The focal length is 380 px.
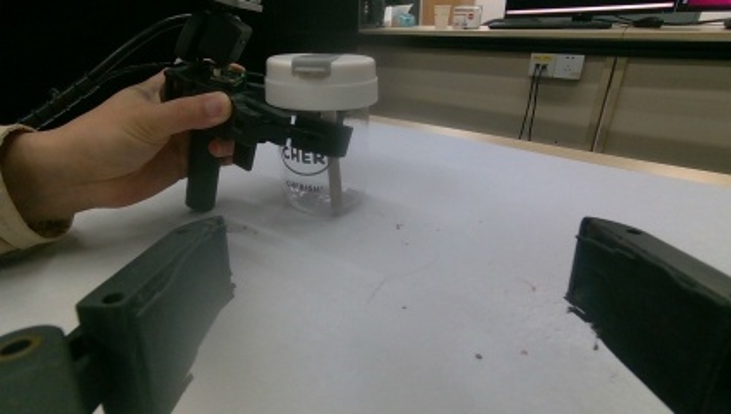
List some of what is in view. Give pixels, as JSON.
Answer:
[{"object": "clear jar", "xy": [304, 176]}]

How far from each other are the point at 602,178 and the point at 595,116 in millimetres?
1171

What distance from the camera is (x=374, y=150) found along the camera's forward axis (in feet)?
1.430

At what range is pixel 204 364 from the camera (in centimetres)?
17.7

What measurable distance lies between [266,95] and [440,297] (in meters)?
0.178

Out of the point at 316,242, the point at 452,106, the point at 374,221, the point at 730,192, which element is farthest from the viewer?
the point at 452,106

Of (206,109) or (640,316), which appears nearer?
(640,316)

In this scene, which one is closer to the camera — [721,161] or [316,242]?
[316,242]

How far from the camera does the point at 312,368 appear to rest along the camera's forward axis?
0.174 metres

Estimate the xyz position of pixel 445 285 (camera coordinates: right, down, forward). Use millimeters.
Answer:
(48, 47, 223)

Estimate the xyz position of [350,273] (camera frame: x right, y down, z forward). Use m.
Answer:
(-0.009, 0.042, 0.237)

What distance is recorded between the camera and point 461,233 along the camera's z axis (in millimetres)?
274

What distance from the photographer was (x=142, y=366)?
0.060 meters

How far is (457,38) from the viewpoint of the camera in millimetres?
1455

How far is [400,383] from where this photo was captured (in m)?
0.166

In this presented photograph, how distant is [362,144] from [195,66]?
0.426 feet

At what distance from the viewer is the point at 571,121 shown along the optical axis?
1369 millimetres

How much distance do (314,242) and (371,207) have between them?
0.212 ft
